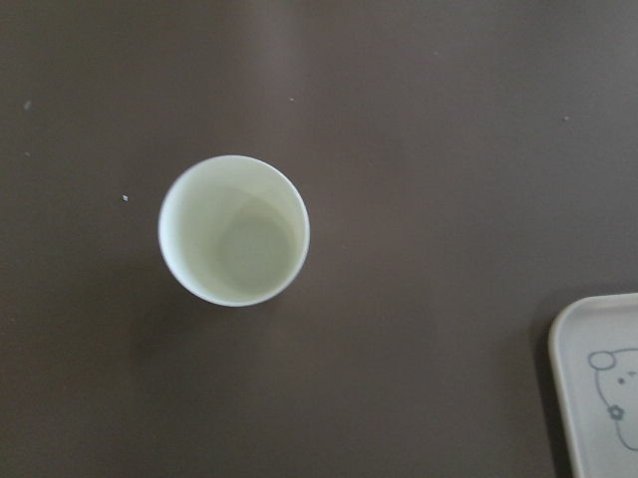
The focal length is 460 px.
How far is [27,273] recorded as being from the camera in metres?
0.310

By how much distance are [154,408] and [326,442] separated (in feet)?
0.366

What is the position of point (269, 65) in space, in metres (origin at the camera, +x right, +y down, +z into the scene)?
(-0.037, -0.130, 0.341)

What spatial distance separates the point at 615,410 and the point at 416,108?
0.241m

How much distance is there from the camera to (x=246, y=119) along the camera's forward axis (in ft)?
1.091

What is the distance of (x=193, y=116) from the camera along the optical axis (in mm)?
333

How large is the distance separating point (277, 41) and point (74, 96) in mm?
153

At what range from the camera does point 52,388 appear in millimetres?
296

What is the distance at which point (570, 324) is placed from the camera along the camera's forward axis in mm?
306

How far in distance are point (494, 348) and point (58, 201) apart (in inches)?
12.26

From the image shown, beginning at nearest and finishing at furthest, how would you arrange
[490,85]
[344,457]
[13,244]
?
[344,457] → [13,244] → [490,85]

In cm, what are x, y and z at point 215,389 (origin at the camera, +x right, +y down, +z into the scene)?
(-6.6, 9.5, 29.7)

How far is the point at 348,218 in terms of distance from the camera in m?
0.319

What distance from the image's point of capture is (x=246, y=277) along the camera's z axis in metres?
0.304

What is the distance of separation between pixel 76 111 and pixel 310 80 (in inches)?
6.69

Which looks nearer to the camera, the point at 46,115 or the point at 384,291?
the point at 384,291

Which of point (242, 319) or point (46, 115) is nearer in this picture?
point (242, 319)

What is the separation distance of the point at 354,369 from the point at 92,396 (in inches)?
6.63

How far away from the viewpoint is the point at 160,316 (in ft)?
1.002

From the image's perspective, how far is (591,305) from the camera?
309 millimetres

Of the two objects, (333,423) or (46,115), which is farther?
(46,115)

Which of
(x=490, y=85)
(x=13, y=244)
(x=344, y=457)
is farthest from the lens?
(x=490, y=85)

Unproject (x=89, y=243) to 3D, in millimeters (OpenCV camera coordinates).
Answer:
(-156, 1, 314)
